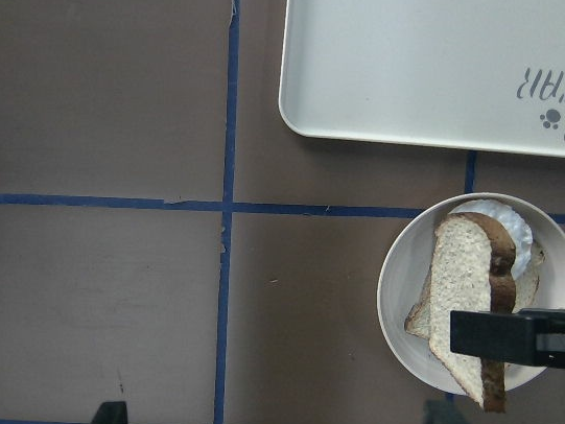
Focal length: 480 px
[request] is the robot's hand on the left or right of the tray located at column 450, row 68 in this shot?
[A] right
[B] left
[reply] B
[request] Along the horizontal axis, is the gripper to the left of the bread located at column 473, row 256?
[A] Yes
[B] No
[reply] A
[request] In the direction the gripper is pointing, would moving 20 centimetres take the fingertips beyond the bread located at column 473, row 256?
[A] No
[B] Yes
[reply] A
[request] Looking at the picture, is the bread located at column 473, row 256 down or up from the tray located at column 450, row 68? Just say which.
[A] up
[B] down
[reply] B
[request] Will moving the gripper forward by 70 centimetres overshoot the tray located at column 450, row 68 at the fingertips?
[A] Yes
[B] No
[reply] A
